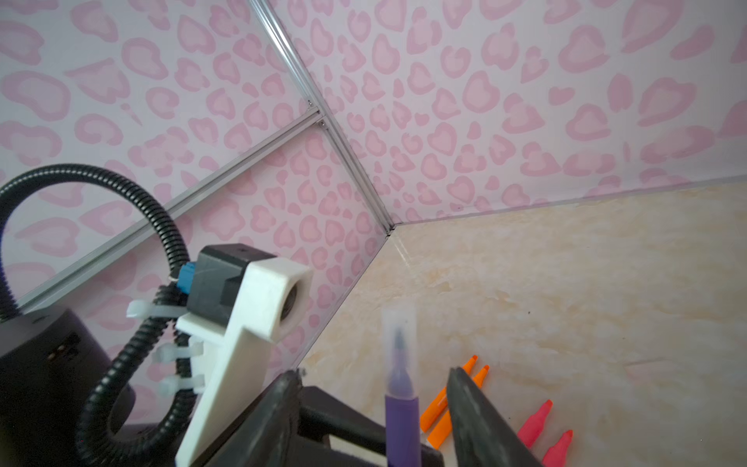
How far laterally do the gripper fingers have to travel to be aligned with the capped purple pen at pixel 402,428? Answer in a sentence. The horizontal offset in the image from the tool tip to the capped purple pen at pixel 402,428 is 1.4cm right.
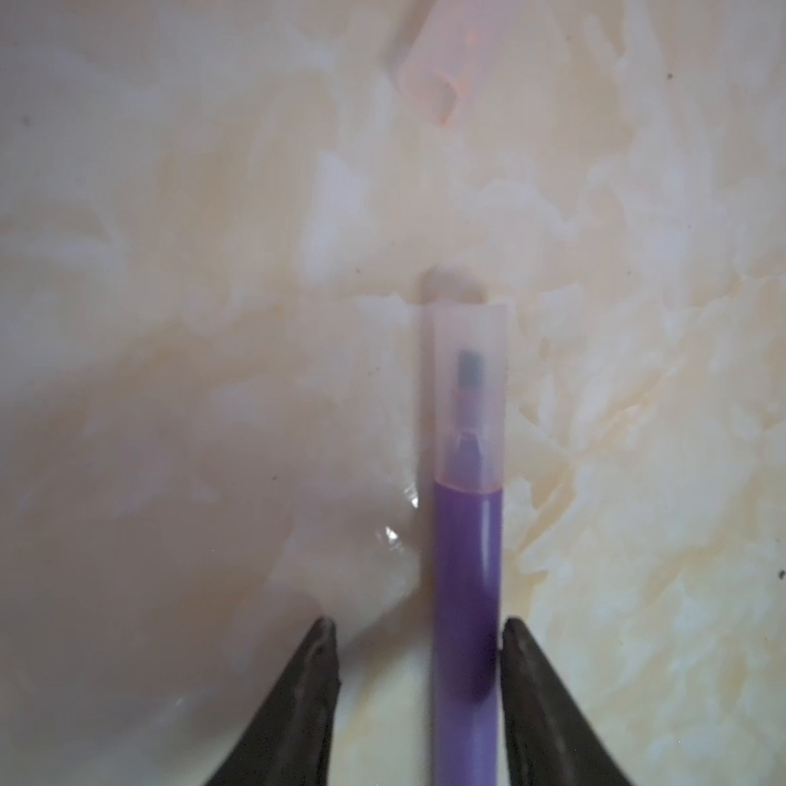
How far laterally do the gripper fingers have to travel to be aligned with the pale cap at pixel 469,380? Answer in a sentence. The horizontal offset in the image from the tool tip to the pale cap at pixel 469,380 is 1.3cm right.
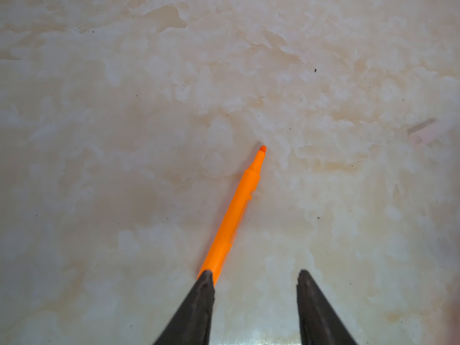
How far laterally do the gripper fingers have to travel to be aligned with the uncapped orange pen at pixel 234,218? Answer in a sentence. The horizontal offset in the image from the tool tip to the uncapped orange pen at pixel 234,218 is 1.4cm left.
